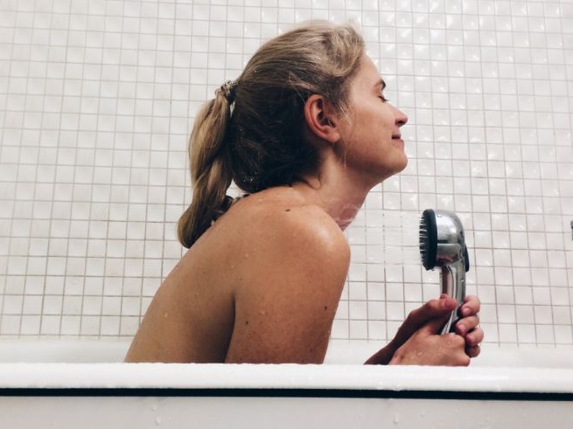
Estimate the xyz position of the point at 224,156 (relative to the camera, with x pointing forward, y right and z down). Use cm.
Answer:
(81, -11, -10)

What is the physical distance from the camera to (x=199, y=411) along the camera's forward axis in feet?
1.23

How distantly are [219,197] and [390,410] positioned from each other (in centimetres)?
48

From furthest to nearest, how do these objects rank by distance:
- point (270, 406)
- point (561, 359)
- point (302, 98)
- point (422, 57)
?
1. point (422, 57)
2. point (561, 359)
3. point (302, 98)
4. point (270, 406)

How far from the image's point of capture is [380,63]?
1.43 meters

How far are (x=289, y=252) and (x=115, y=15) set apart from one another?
3.86 ft

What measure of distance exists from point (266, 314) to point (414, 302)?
2.76ft

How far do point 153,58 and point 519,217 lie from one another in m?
1.15

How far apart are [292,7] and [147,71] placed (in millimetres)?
477

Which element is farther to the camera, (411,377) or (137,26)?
(137,26)

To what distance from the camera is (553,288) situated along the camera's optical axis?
4.41 ft

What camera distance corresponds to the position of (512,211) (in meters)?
1.37

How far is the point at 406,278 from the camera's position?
4.30ft

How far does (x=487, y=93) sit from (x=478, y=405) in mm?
1247

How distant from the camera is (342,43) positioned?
31.7 inches

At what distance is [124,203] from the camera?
1296 millimetres

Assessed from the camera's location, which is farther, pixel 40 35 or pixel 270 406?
pixel 40 35

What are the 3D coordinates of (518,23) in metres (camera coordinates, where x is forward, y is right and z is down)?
(1.50, 0.71, -0.59)

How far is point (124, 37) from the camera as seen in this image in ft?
4.57

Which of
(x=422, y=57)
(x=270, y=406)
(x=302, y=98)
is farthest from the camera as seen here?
(x=422, y=57)

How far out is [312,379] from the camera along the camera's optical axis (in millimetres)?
375

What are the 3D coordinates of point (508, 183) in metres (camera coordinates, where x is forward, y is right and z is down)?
(1.39, 0.63, -0.09)
